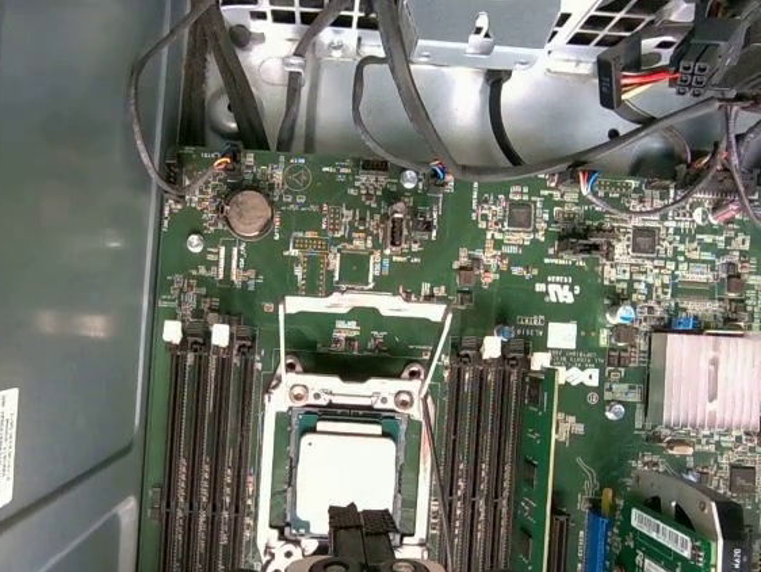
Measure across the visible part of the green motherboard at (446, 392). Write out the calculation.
Real size ≈ 23.2 cm
Endpoints: (150, 374), (677, 406)
Size in the image = √((677 − 150)² + (406 − 374)²) = 528 px
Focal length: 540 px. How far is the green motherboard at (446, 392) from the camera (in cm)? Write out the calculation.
Depth = focal length × real size / size in the image = 540 × 23.2 / 528 = 23.7 cm
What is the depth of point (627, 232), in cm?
24.4
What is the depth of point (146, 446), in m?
0.240
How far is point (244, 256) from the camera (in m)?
0.242
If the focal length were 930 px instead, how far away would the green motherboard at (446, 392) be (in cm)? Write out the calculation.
Depth = focal length × real size / size in the image = 930 × 23.2 / 528 = 40.9 cm
